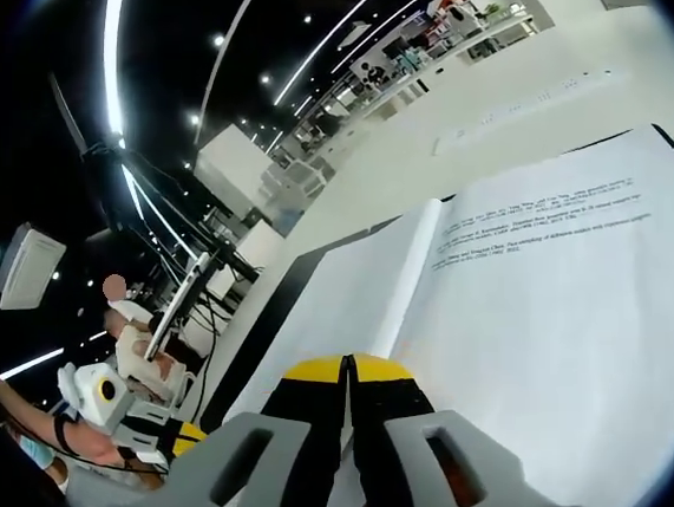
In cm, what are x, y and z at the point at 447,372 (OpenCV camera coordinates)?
(4.6, 5.1, 8.9)

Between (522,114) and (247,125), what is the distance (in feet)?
17.343

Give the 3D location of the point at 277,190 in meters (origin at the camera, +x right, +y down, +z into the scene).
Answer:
(-0.929, -0.978, 3.759)

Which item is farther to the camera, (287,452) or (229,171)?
(229,171)

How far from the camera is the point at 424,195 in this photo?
235 mm

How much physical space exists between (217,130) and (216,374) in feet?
16.650

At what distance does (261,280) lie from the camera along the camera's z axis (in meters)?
0.528

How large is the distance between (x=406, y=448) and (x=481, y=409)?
0.042 meters

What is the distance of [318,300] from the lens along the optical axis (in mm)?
251

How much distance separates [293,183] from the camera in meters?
3.420

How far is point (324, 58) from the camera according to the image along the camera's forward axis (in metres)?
4.165

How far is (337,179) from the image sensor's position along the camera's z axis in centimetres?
68.3

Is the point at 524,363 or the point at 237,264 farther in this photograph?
the point at 237,264

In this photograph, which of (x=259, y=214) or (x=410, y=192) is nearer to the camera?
(x=410, y=192)

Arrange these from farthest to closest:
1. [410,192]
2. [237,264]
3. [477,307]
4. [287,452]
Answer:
[237,264] → [410,192] → [477,307] → [287,452]

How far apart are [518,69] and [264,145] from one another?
4.955 meters

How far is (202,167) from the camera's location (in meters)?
4.033

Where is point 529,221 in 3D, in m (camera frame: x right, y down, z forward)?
(0.101, -0.016, 0.102)

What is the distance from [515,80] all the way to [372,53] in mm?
5406

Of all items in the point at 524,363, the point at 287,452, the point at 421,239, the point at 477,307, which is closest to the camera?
the point at 287,452

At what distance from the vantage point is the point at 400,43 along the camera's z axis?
3589 mm

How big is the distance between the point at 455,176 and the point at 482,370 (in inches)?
7.47

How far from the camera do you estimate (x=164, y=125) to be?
276.0 centimetres
